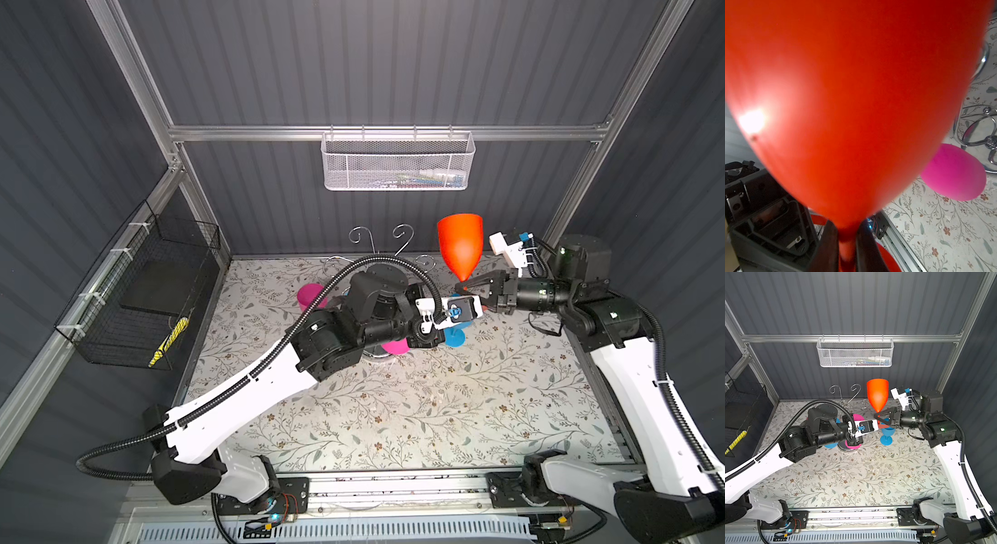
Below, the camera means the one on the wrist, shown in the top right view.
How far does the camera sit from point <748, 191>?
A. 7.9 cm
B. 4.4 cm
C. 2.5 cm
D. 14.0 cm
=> D. 14.0 cm
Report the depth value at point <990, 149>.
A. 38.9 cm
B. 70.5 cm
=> A. 38.9 cm
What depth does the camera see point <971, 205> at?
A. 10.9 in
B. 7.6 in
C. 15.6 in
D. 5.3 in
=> C. 15.6 in
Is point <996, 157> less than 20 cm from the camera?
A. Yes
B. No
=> B. No
